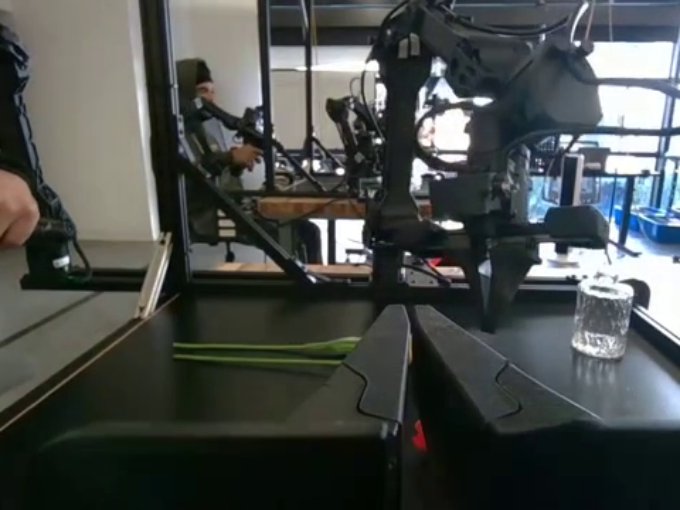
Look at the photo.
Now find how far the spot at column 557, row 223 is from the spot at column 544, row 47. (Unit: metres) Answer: ~0.134 metres
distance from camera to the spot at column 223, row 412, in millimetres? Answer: ~470 millimetres
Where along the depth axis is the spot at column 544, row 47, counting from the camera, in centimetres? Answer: ~33.4 centimetres
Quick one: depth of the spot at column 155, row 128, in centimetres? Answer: ~71.8 centimetres
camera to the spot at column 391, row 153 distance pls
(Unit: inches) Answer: ~27.1 inches
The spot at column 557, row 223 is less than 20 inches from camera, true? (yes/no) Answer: yes
